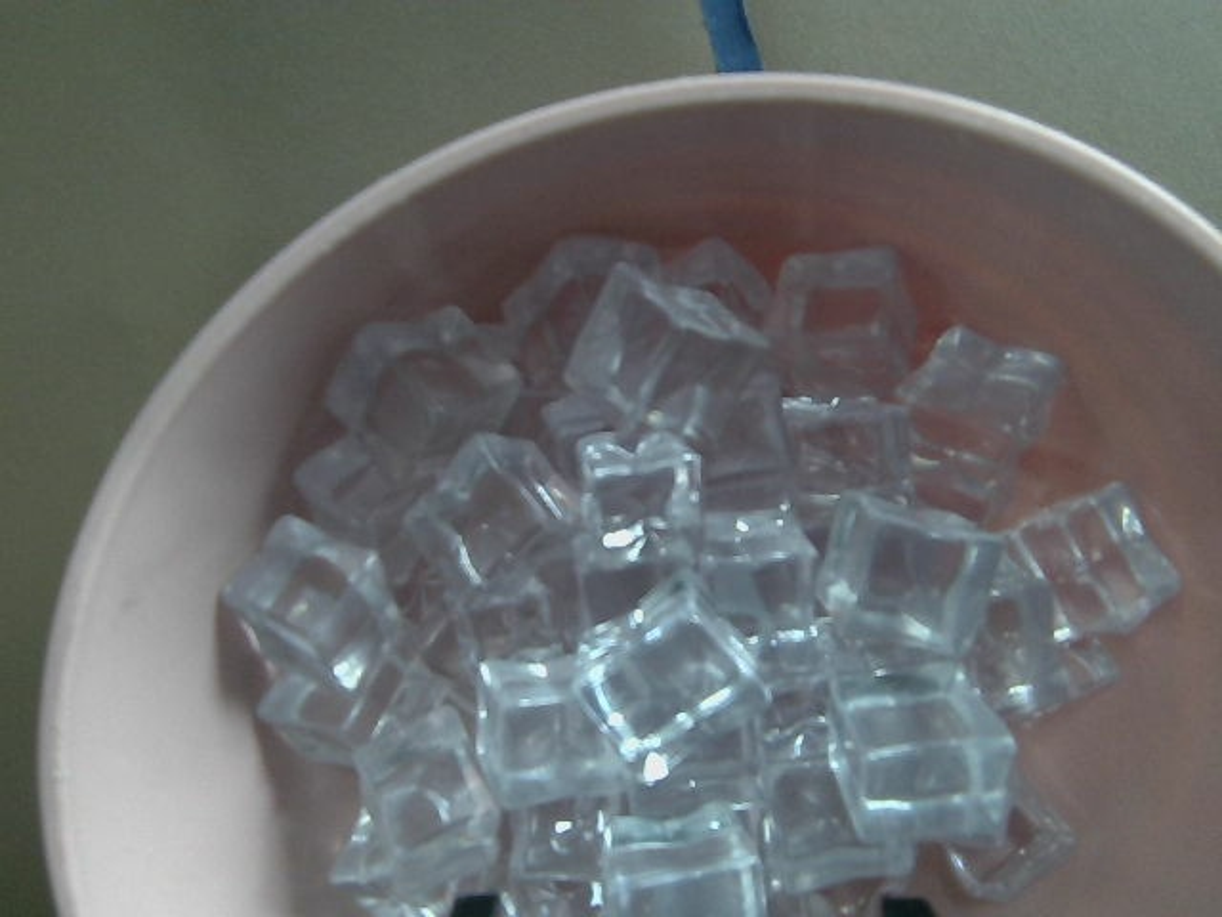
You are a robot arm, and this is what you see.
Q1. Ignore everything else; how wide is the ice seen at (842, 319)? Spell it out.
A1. twenty-nine millimetres

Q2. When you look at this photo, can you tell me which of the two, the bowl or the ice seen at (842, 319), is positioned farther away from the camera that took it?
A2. the ice

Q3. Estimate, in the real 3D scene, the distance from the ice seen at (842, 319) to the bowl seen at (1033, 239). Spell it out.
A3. thirty-six millimetres

